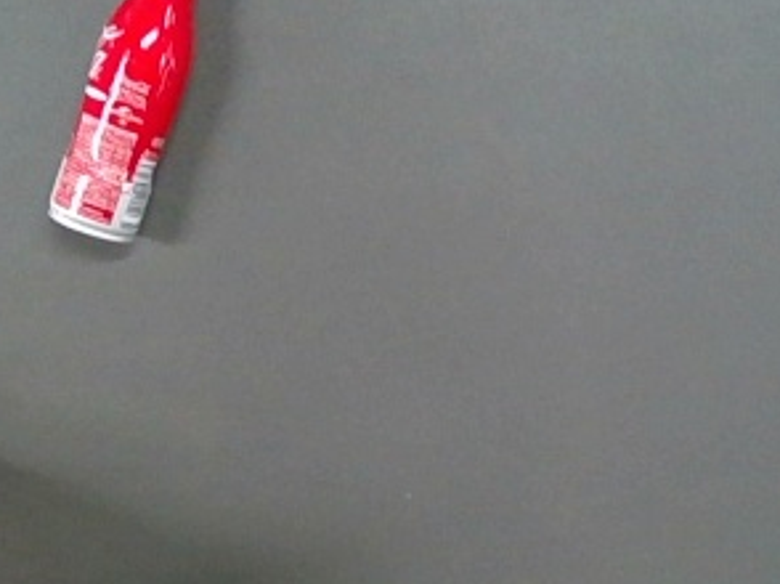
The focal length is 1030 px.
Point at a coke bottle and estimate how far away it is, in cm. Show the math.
Position in the image: (141, 59)
Edge pixels: (94, 60), (183, 87)
Span in pixels = √((183 − 94)² + (87 − 60)²) = 93 px
Physical span ≈ 5.1 cm
Depth = focal length × physical span / span in pixels = 1030 × 5.1 / 93 = 56.5 cm
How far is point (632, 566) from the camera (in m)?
0.70
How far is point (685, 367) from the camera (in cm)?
66.3
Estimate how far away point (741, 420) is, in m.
0.67
